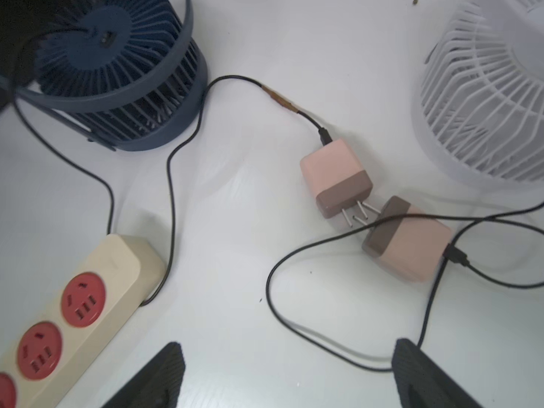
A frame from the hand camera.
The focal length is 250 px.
Q1. If the gripper moved sideways into the white fan, which side of the gripper, right or left, would lead into the contact, as the camera sees it?
A1. right

Q2. Is the power strip lost if only the left half of the frame is kept?
A2. no

Q3. If a reach ended at the white fan instead of the power strip, which way must the arm go to fix it, left or right?
A3. left

Q4. Treating the image as a 2D array with row 0 at the bottom, is the power strip in a lower-numbered row than the white fan?
A4. yes

